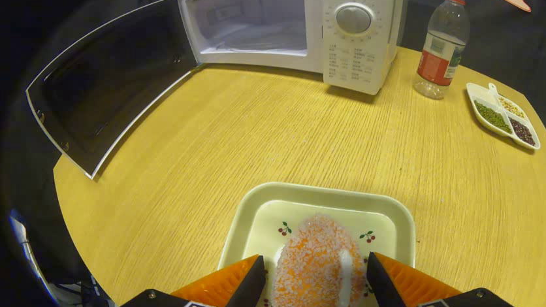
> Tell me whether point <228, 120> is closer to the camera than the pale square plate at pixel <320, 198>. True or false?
false
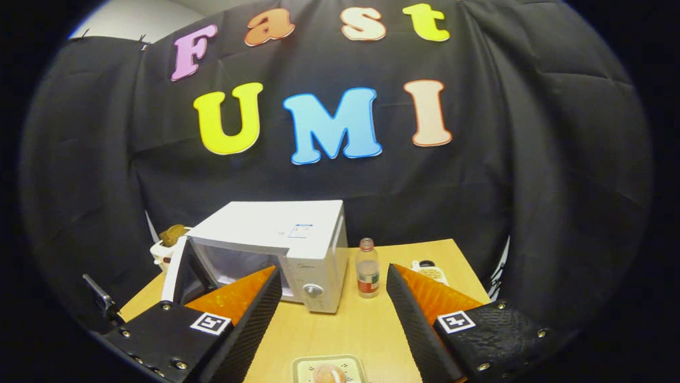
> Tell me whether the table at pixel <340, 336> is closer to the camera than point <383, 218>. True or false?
true
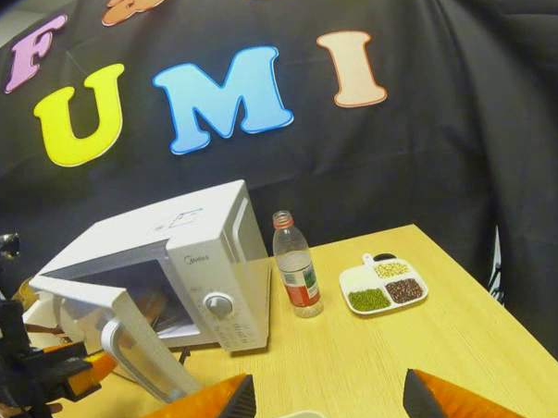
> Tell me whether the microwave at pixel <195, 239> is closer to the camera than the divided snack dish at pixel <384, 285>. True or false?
true
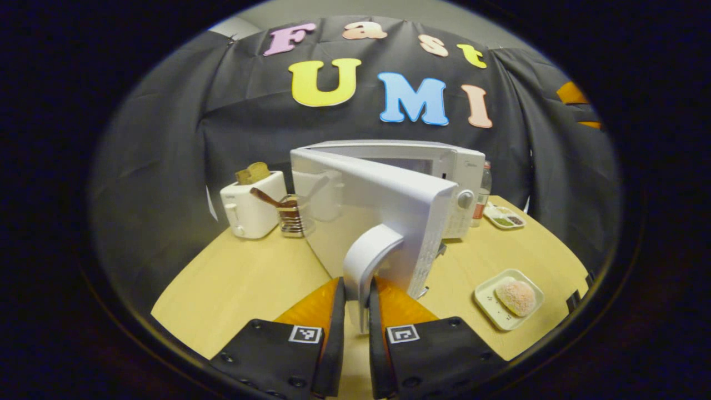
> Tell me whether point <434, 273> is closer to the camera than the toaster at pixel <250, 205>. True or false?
true
